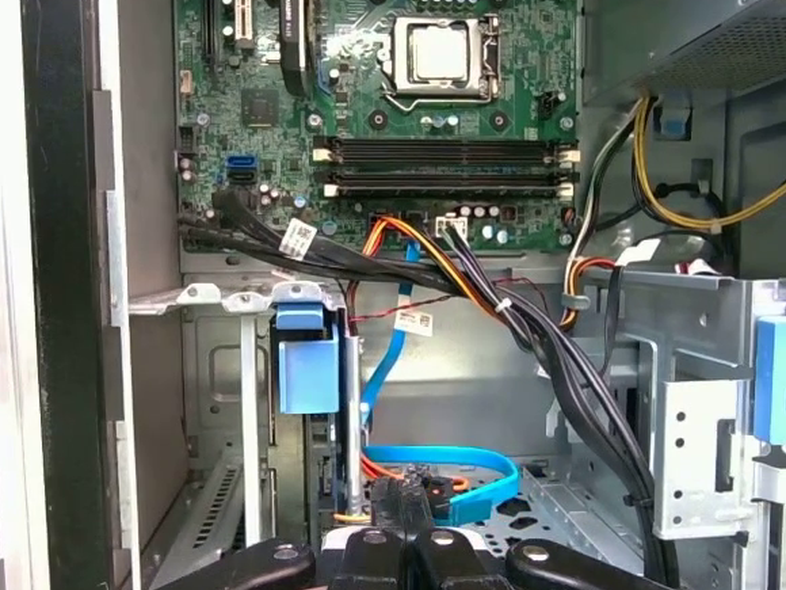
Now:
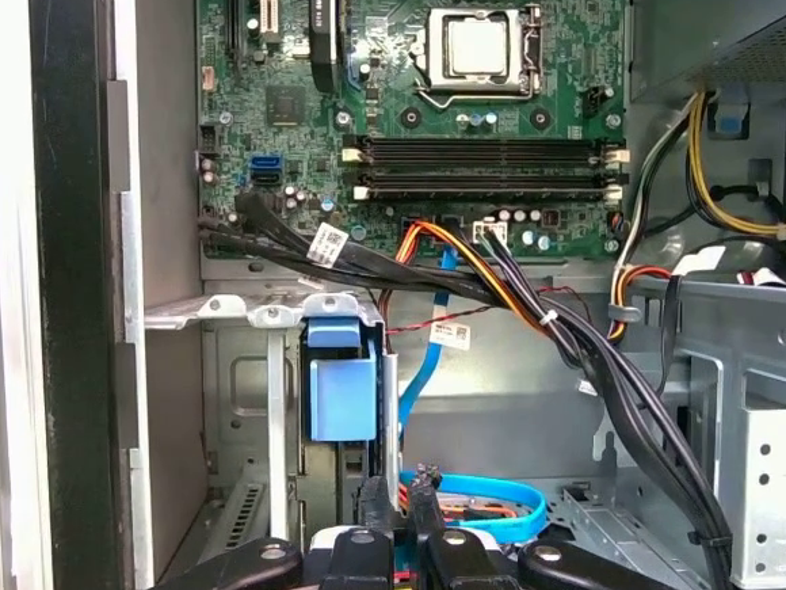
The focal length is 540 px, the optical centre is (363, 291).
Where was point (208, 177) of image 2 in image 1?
[186, 175]
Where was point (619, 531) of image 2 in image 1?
[572, 502]
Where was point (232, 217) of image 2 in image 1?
[209, 213]
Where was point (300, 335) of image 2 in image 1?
[269, 320]
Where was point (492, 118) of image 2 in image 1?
[454, 120]
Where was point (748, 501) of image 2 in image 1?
[666, 462]
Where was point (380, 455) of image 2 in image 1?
[342, 426]
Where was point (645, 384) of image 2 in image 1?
[590, 365]
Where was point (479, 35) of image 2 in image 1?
[441, 43]
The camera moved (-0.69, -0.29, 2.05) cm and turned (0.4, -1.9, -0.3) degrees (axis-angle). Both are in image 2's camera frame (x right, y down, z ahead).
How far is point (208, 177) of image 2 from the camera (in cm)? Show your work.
Match in image 1: (186, 175)
Lens distortion: small
Without the rotation = (186, 175) rotated by (-0.4, 1.9, 0.3) degrees = (206, 179)
Parallax in x = 206 - 208 = -2 px, too small to triangulate
Depth by eye ~ 29.4 cm
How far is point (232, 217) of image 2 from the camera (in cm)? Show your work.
Match in image 1: (209, 213)
Lens distortion: small
Without the rotation = (209, 213) rotated by (-0.4, 1.9, 0.3) degrees = (229, 217)
Parallax in x = 229 - 232 = -3 px, too small to triangulate
Depth by eye ~ 29.4 cm
